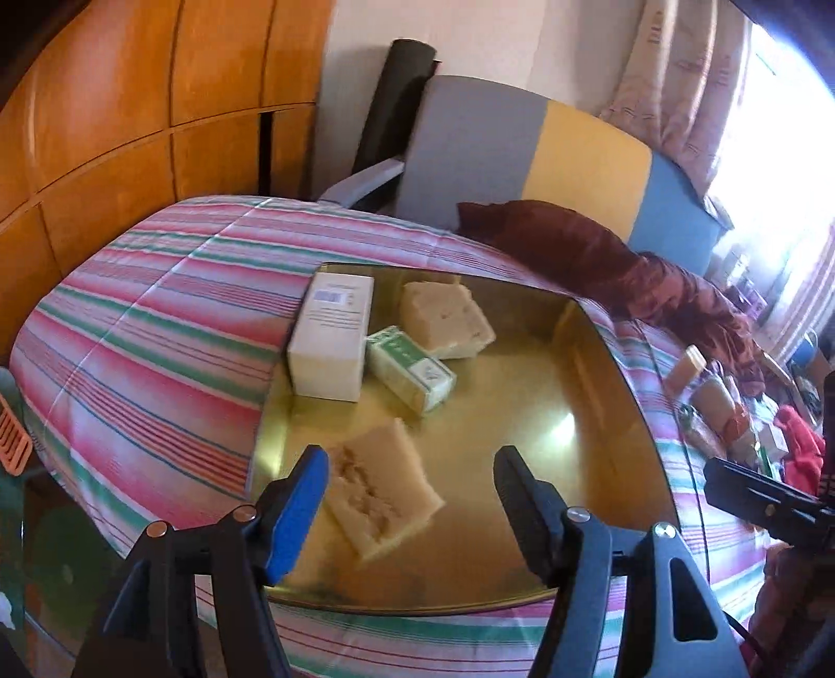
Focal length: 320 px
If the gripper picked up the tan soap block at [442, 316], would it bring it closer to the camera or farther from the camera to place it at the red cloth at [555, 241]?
Farther
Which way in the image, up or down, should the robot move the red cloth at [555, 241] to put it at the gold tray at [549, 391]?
Down
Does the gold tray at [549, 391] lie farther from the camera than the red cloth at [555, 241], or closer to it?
Closer
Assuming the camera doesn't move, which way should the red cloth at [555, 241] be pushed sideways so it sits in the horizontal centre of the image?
Left
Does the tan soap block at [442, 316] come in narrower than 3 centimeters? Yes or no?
No
